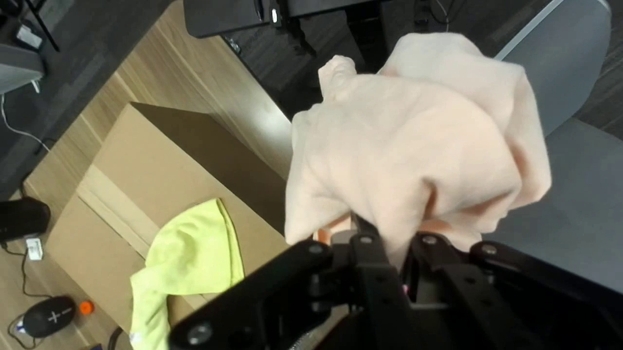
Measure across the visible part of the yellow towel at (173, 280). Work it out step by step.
Real span ≈ 25.2 cm
Edges: (132, 319), (232, 224)
Apparent span = √((232 − 132)² + (319 − 224)²) = 138 px
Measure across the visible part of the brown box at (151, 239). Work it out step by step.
Real span ≈ 43.7 cm
Edges: (96, 304), (237, 140)
Apparent span = √((237 − 96)² + (304 − 140)²) = 216 px
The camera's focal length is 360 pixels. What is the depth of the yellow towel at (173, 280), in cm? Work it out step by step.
Depth = focal length × real span ÷ apparent span = 360 × 25.2 ÷ 138 = 65.7 cm
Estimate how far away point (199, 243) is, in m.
0.604
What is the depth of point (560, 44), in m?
0.388
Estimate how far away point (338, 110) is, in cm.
14.9
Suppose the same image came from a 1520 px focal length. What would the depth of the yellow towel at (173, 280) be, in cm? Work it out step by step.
Depth = focal length × real span ÷ apparent span = 1520 × 25.2 ÷ 138 = 277.6 cm
